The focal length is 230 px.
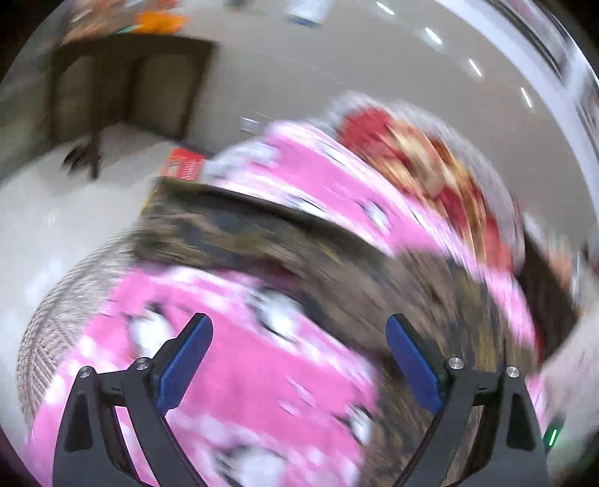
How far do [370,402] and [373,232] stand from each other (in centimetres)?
22.7

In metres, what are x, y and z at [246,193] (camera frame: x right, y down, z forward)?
(-0.063, -0.070, 0.266)

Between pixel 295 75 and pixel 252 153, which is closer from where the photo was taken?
pixel 252 153

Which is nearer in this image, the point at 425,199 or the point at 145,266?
the point at 145,266

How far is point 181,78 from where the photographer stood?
3.738 feet

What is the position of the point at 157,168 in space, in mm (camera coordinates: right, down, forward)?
(-897, -522, 1190)

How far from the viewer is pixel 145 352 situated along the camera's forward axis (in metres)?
0.116

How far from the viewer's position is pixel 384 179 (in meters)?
0.379

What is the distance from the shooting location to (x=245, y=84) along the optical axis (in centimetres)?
114.7

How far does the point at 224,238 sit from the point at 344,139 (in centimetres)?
78.4

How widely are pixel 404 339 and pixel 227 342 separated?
123 mm

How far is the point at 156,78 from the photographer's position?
1.133 meters

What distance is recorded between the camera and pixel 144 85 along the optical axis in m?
1.170

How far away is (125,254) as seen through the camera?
15.8cm

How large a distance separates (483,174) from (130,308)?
1.280 metres

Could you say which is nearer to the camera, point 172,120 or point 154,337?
point 154,337

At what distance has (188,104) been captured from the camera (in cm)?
126.7

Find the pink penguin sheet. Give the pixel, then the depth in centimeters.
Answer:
[240,382], 14.0 centimeters
